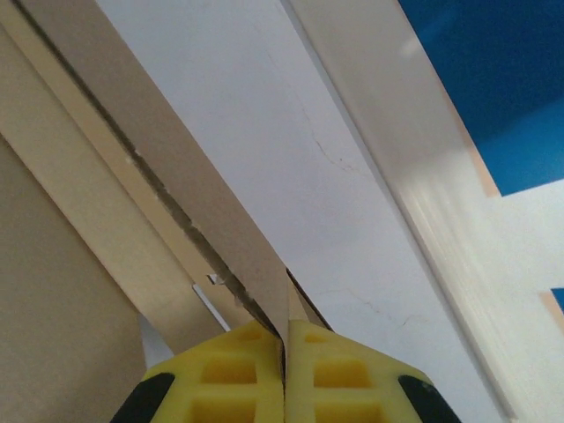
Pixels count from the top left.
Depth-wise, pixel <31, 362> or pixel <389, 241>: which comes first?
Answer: pixel <31, 362>
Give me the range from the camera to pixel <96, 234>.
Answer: 257mm
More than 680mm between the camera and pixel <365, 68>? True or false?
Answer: false
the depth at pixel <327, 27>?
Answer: 501mm
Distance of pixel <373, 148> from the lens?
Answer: 520mm
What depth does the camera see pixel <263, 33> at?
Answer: 468mm
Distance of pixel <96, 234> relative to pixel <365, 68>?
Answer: 405mm
